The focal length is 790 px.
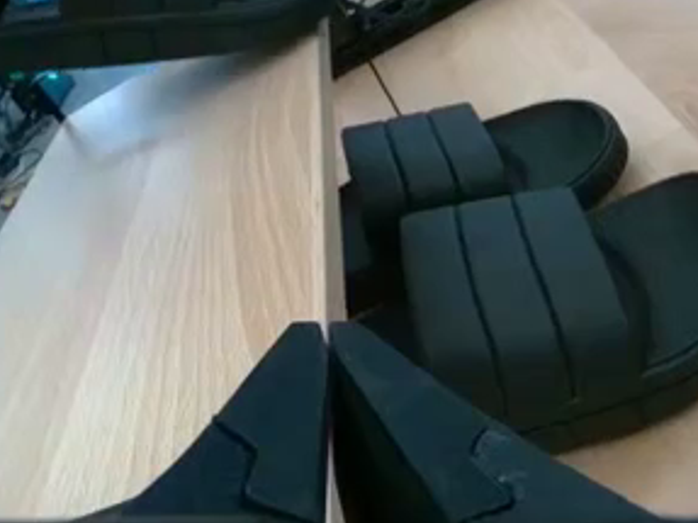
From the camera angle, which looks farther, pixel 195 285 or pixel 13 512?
pixel 195 285

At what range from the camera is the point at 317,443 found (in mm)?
71

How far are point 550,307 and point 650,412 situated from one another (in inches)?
1.96

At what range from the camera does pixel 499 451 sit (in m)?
0.071

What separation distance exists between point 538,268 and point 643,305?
42 mm

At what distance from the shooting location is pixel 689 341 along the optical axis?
30.0 centimetres

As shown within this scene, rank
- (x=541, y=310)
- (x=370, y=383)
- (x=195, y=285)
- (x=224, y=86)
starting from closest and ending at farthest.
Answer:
(x=370, y=383), (x=195, y=285), (x=541, y=310), (x=224, y=86)

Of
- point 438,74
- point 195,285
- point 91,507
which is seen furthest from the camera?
point 438,74

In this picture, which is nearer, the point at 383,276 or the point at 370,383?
the point at 370,383

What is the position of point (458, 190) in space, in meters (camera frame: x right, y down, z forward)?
(0.052, -0.035, 0.397)

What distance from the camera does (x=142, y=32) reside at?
360 millimetres

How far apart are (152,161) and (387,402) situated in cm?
29.9

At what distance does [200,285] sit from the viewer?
253mm

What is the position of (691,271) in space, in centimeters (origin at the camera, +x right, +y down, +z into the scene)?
(12.9, 0.3, 32.1)

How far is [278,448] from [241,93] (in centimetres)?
31.5

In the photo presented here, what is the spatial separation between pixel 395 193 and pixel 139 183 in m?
0.131

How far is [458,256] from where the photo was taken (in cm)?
33.0

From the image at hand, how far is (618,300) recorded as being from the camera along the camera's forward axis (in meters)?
0.298

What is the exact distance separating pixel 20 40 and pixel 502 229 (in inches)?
9.34

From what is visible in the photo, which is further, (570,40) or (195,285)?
(570,40)

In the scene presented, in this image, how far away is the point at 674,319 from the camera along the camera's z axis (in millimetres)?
309

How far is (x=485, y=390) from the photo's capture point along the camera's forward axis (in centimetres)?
30.0

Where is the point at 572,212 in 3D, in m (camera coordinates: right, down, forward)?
(0.088, -0.020, 0.331)
